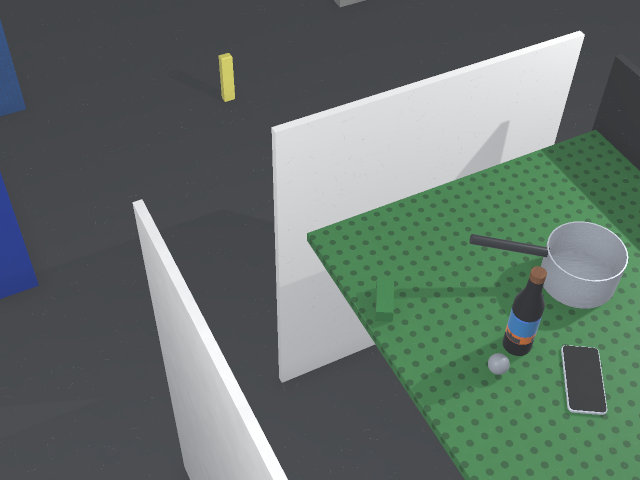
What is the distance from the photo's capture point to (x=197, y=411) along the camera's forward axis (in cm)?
191.0

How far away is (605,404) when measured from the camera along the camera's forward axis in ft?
5.78

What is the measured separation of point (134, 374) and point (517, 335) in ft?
4.53

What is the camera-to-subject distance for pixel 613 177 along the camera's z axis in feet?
7.24

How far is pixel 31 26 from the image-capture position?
3.97 metres

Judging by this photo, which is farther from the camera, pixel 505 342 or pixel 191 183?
pixel 191 183

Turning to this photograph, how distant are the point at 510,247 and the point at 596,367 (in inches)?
11.81

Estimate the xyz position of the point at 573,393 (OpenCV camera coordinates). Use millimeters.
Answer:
(500, 303, 1778)

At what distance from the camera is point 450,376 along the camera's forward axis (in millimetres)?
1810

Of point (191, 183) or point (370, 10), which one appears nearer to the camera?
point (191, 183)

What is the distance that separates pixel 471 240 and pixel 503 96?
55.5 centimetres

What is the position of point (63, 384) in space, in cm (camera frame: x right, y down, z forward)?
(-77.9, 43.9, 273.5)

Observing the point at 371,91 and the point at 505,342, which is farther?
the point at 371,91

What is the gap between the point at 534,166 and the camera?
2227 millimetres

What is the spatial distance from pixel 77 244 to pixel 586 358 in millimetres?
1897

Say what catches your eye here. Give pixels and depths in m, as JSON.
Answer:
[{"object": "bottle", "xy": [525, 315], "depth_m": 1.748}, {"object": "ball", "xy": [498, 363], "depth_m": 1.786}]

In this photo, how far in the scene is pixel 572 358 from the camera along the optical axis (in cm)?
183.4

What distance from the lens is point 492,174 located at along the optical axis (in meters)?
2.21
